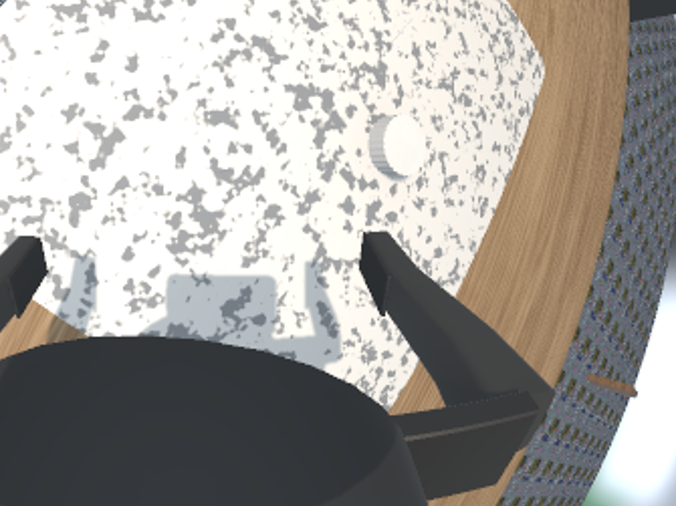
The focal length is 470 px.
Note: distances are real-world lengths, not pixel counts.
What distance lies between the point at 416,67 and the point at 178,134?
0.591 ft

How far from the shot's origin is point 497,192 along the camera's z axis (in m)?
0.38

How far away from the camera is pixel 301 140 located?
0.26 metres

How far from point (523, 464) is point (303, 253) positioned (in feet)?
8.76

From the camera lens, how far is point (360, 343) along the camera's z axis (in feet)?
1.01

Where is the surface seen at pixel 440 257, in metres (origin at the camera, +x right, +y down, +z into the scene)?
(0.077, 0.004, 0.346)

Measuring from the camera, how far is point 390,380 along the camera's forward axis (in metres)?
0.33

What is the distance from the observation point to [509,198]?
397 mm

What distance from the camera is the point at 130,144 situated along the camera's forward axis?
0.660 feet

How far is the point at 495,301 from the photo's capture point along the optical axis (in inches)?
15.90

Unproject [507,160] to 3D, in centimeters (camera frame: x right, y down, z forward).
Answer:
(15.1, -7.6, 38.9)

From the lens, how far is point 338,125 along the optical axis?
0.27 m

